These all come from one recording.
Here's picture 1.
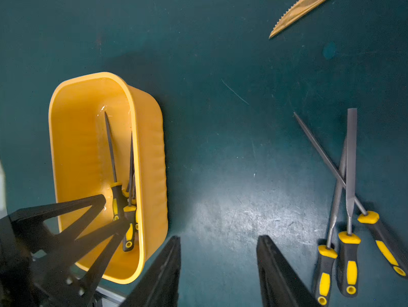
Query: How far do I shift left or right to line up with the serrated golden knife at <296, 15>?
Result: Around 0.093 metres right.
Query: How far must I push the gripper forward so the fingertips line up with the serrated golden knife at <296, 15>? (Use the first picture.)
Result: 0.169 metres more.
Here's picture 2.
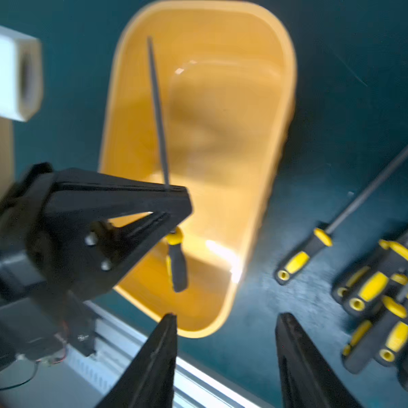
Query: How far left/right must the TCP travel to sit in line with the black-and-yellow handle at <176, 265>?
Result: From here, 0.031 metres left.
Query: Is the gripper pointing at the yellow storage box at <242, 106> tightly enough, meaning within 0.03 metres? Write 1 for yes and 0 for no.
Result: 0
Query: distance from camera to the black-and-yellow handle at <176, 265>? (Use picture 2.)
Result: Close to 0.174 metres.
